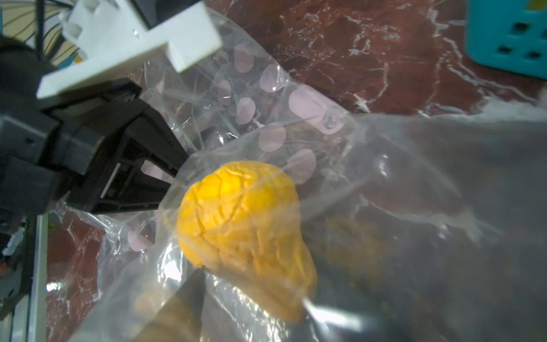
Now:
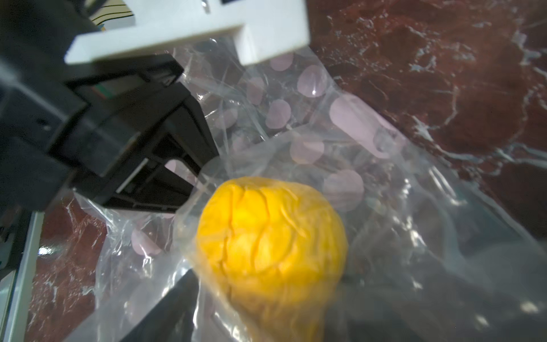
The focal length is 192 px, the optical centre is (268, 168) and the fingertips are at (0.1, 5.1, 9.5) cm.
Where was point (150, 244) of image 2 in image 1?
[146, 242]
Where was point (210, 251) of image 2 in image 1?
[190, 228]
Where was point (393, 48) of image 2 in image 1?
[335, 37]
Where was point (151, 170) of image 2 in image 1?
[125, 174]
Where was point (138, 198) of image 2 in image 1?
[121, 200]
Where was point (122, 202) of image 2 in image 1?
[108, 206]
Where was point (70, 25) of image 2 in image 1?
[36, 70]
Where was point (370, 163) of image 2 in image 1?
[322, 140]
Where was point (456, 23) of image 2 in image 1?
[384, 7]
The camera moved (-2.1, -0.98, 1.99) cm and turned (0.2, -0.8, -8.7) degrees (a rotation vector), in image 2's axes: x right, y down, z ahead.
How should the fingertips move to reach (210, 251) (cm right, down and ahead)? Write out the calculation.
Same point in image 1: (190, 228)
Lens distortion: small
With the camera's turn undone = (190, 228) rotated by (-0.2, 0.8, 8.7) degrees = (185, 216)
Shift in y = 216 − 251 = -35 px
Pixels from centre = 216 − 168 = 48 px
Depth = (focal length × move down − pixels from centre × move ahead) ÷ shift = (192 × (-0.98) − 48 × 1.99) ÷ (-35) = (-188.16 − 95.52) ÷ (-35) = -283.68 ÷ (-35) = 8.1 cm
Right of the camera ≈ -2.5 cm
Down from the camera ≈ 3.3 cm
From the fingertips = (right, down, depth) − fingertips = (-2.5, 3.3, 8.1) − (0.1, 5.1, 9.5) = (-2.6, -1.8, -1.4) cm
Between the fingers? no
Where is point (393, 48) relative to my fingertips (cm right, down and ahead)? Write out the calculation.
Same point in image 1: (335, 37)
Lens distortion: small
With the camera's turn undone = (335, 37) rotated by (-0.2, 0.8, 8.7) degrees = (357, 49)
Shift in x = 357 − 393 = -36 px
Pixels from centre = 357 − 268 = 89 px
Depth = (focal length × move right − pixels from centre × move ahead) ÷ shift = (192 × (-2.1) − 89 × 1.99) ÷ (-36) = (-403.2 − 177.11) ÷ (-36) = -580.31 ÷ (-36) = 16.1 cm
Right of the camera ≈ 10.4 cm
Down from the camera ≈ -9.4 cm
From the fingertips = (right, down, depth) − fingertips = (10.4, -9.4, 16.1) − (0.1, 5.1, 9.5) = (10.3, -14.5, 6.6) cm
Between the fingers? no
